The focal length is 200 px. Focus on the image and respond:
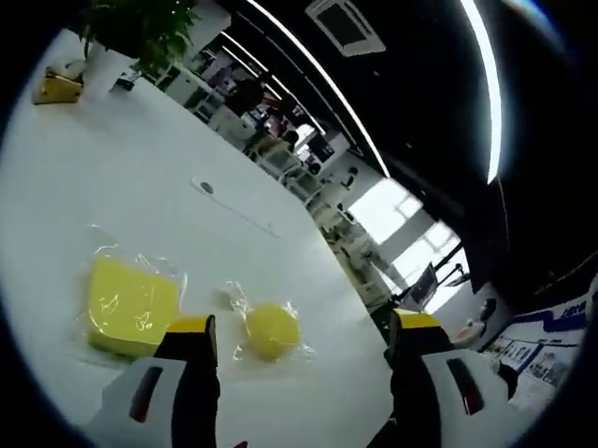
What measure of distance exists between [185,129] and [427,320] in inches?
30.04

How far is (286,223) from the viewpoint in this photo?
0.711m

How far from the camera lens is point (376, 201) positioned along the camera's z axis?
18.403 ft

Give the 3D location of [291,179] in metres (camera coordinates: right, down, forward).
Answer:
(-0.191, -0.731, 3.208)

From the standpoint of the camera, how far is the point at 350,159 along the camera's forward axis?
6804 mm

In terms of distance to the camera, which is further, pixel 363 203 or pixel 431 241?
pixel 363 203

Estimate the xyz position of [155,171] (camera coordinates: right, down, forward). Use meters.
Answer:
(-0.280, -0.100, 0.291)

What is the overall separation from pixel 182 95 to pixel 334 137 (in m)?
5.344

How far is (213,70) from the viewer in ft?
11.735

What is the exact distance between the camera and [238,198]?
0.528 m

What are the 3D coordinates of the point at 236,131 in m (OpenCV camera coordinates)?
(-0.972, -1.374, 2.587)

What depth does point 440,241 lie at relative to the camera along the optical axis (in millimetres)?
4098

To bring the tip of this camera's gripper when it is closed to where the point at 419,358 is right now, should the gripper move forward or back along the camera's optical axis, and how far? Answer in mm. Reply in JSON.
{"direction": "back", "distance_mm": 69}

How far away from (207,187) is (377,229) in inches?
209.29

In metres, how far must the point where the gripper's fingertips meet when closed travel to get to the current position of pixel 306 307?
0.311

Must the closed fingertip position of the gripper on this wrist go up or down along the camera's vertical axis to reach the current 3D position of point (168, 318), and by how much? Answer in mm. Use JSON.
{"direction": "down", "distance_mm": 30}

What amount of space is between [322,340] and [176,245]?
0.322m

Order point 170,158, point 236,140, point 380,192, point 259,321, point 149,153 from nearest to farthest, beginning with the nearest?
point 259,321 < point 149,153 < point 170,158 < point 236,140 < point 380,192

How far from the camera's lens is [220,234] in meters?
0.347

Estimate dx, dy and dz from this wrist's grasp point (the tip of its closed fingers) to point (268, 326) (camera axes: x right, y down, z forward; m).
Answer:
(-0.040, 0.079, 0.100)

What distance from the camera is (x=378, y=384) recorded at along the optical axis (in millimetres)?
352

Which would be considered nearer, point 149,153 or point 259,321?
point 259,321

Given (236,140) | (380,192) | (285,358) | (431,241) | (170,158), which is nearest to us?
(285,358)

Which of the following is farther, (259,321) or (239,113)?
(239,113)

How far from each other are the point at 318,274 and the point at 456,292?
4.514 metres

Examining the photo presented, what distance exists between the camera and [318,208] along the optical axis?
3.706 metres

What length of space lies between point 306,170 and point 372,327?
2.801 meters
